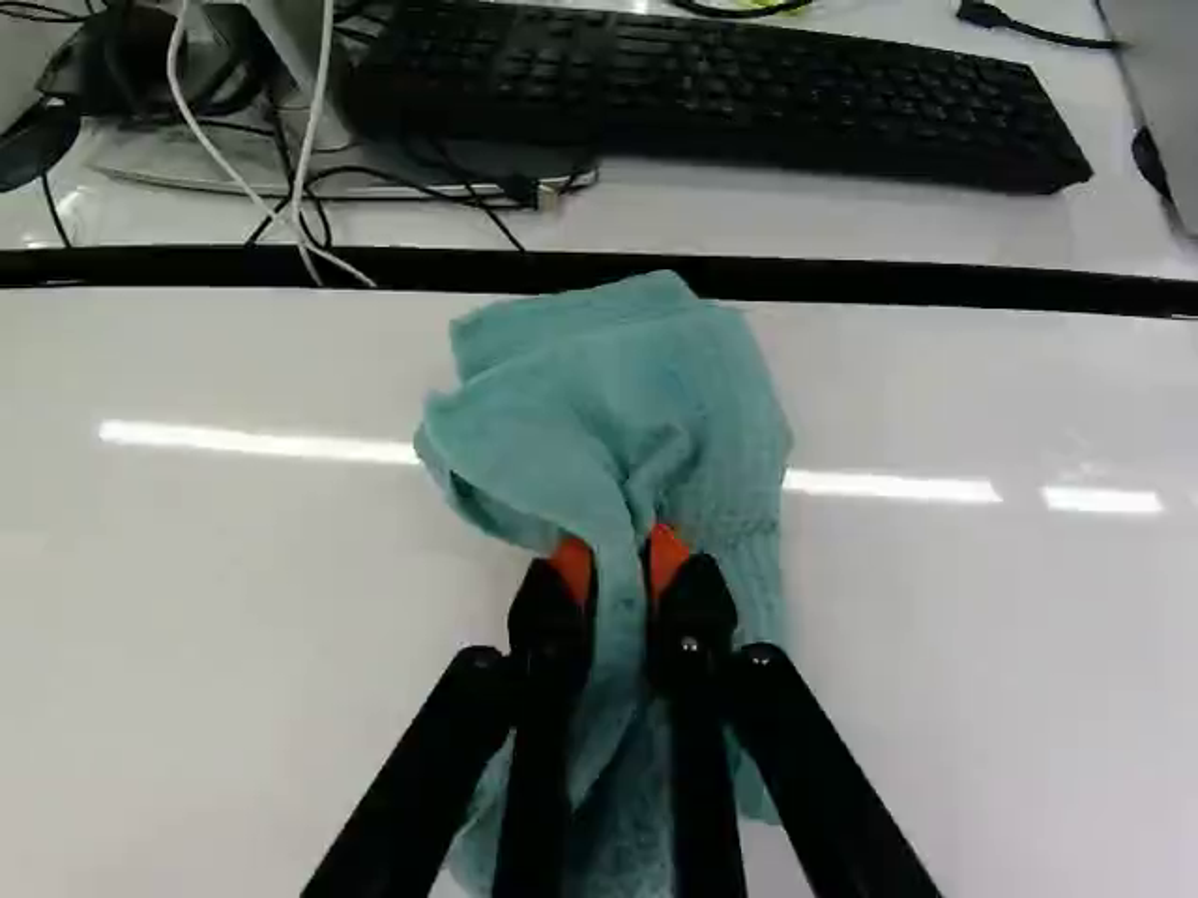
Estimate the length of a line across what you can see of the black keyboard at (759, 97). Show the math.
Real span ≈ 43.5 cm
Edge pixels: (356, 63), (1065, 123)
Span in pixels = √((1065 − 356)² + (123 − 63)²) = 712 px
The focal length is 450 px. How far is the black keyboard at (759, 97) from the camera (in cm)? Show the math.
Depth = focal length × real span / span in pixels = 450 × 43.5 / 712 = 27.5 cm
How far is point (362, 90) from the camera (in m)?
0.256
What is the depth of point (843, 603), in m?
0.202
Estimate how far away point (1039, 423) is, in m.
0.230
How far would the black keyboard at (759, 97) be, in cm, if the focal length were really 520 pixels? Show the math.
Depth = focal length × real span / span in pixels = 520 × 43.5 / 712 = 31.8 cm
